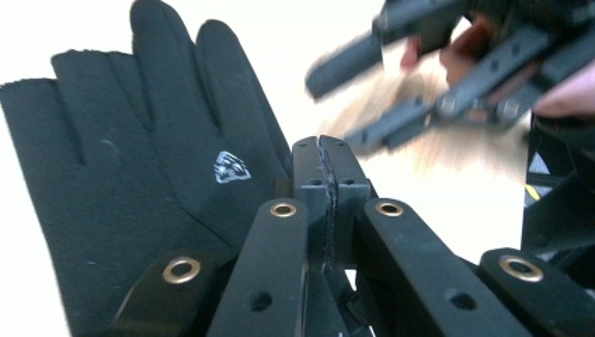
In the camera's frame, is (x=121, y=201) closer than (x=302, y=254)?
No

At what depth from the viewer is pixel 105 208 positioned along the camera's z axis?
0.123 m

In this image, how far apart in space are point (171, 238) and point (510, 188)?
0.804 feet

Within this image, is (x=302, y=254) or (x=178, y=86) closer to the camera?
(x=302, y=254)

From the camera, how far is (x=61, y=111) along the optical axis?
132 millimetres

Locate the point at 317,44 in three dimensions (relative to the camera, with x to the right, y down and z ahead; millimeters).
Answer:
(16, -90, 222)

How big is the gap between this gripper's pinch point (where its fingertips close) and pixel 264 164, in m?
0.051

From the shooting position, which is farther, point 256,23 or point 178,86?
point 256,23

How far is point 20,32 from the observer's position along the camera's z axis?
14.1cm

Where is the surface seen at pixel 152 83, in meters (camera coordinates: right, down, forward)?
(-0.073, -0.043, 0.153)

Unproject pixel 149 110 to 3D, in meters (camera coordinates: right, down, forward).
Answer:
(-0.072, -0.028, 0.148)

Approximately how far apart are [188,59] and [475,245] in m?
0.207

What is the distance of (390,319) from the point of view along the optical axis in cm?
6.4

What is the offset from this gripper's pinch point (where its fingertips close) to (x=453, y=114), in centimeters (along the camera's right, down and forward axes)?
(5.2, -2.8, 0.8)

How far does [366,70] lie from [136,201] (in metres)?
0.123

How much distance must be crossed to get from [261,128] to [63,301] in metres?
0.109

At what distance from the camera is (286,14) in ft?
0.731

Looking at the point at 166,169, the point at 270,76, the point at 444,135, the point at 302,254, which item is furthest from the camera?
the point at 444,135

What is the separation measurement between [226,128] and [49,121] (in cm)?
7.5

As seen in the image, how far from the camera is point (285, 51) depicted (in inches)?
8.07

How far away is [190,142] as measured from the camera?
0.148 meters

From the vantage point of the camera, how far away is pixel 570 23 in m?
0.117

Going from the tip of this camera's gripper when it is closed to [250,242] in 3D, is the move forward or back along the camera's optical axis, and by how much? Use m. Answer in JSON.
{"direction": "back", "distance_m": 0.047}

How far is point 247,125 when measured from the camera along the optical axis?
0.161 metres

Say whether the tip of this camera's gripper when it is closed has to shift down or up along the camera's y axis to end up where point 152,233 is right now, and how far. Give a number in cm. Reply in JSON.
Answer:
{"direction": "down", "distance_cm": 2.1}

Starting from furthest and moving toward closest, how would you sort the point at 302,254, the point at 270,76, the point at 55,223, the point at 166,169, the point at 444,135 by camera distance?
the point at 444,135 → the point at 270,76 → the point at 166,169 → the point at 55,223 → the point at 302,254

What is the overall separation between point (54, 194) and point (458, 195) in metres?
0.225
